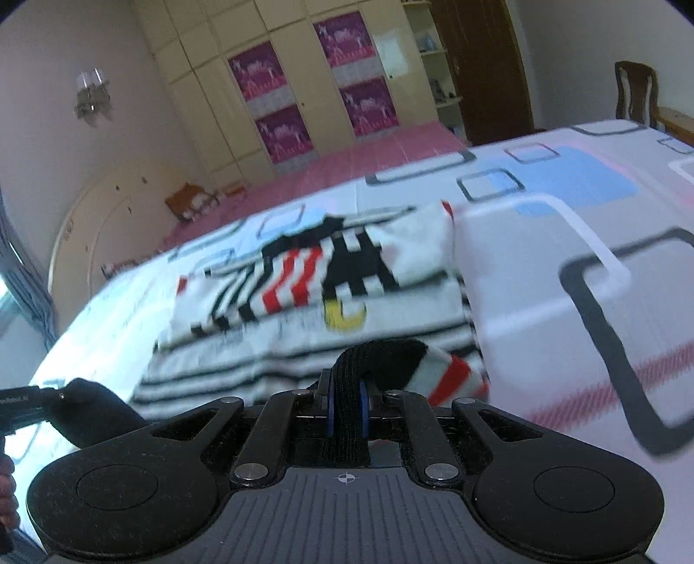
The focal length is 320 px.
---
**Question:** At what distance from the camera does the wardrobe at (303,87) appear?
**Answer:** 220.8 centimeters

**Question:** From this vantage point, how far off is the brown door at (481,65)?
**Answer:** 236.1 centimeters

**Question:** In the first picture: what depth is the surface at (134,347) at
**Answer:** 49.4 centimeters

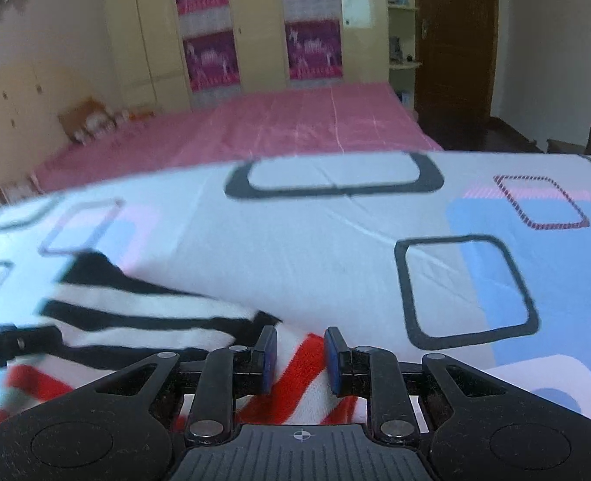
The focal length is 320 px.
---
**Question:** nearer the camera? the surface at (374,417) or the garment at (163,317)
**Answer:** The surface at (374,417)

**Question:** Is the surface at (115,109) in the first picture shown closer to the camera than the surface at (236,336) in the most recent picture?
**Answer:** No

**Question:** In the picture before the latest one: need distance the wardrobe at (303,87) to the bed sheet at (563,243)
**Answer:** 258.9 centimeters

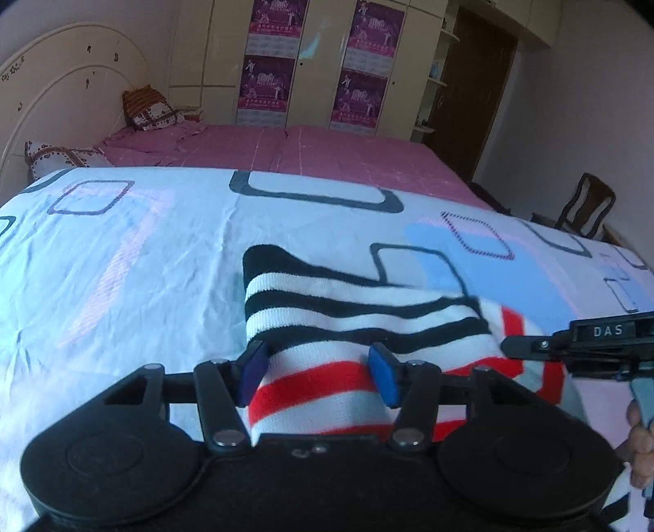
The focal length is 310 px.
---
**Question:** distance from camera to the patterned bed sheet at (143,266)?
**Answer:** 23.8 centimeters

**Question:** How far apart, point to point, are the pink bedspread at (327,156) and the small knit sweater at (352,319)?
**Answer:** 124.8 centimeters

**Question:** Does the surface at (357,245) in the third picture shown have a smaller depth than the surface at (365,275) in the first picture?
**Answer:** Yes

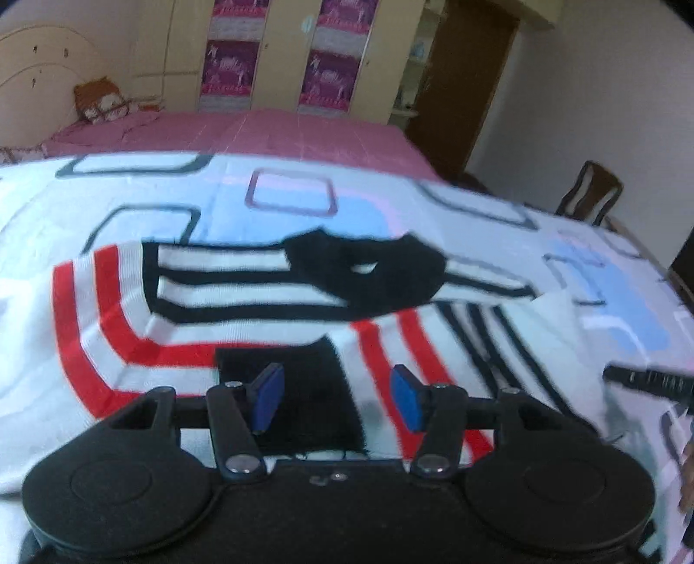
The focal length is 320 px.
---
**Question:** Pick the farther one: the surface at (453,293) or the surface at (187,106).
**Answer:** The surface at (187,106)

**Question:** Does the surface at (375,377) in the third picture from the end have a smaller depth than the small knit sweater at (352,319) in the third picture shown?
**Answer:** Yes

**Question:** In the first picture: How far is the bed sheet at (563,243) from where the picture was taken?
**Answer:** 32.9 centimeters

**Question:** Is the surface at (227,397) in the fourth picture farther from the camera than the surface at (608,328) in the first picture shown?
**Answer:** No

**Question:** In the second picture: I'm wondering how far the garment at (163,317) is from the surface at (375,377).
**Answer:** 13.3 centimeters

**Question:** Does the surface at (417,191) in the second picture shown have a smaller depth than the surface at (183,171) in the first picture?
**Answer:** Yes

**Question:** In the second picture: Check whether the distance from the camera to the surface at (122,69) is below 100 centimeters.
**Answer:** No

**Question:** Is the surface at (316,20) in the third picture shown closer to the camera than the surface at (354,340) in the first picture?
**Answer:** No

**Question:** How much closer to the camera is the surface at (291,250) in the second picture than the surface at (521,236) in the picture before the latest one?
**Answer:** 19.9 centimeters

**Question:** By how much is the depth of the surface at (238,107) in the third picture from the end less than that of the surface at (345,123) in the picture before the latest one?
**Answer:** 71.9 centimeters

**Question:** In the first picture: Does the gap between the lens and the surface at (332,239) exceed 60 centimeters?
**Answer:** No

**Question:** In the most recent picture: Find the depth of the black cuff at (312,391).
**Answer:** 17.4 centimeters

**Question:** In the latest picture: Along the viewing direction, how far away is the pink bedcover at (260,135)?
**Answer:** 123.5 centimeters

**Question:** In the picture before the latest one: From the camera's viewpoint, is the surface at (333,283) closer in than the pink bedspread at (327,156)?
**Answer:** Yes

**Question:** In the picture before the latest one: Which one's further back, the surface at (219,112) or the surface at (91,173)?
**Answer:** The surface at (219,112)

